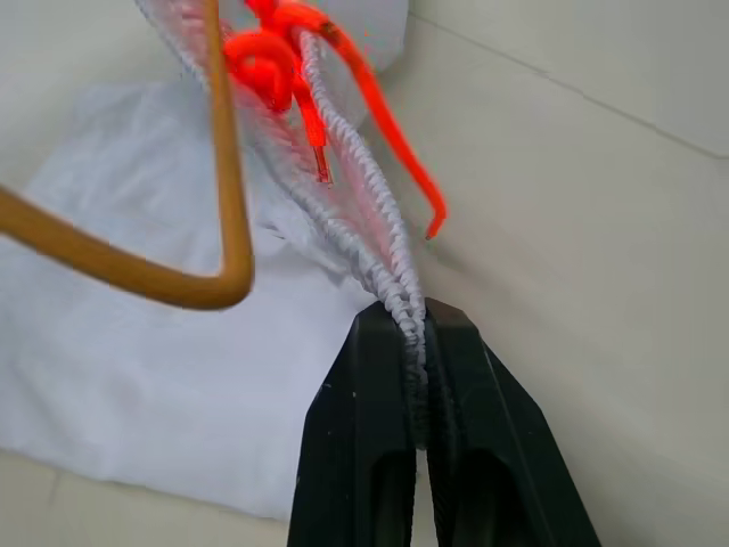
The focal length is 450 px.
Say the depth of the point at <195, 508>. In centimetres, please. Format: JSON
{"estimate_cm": 16.6}
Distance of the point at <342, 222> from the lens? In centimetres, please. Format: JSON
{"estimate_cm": 9.3}
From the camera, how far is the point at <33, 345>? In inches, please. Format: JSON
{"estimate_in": 8.5}
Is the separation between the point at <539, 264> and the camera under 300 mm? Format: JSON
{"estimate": true}
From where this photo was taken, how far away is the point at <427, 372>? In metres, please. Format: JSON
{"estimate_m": 0.075}
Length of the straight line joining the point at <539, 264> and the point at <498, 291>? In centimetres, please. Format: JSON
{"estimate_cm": 2.1}
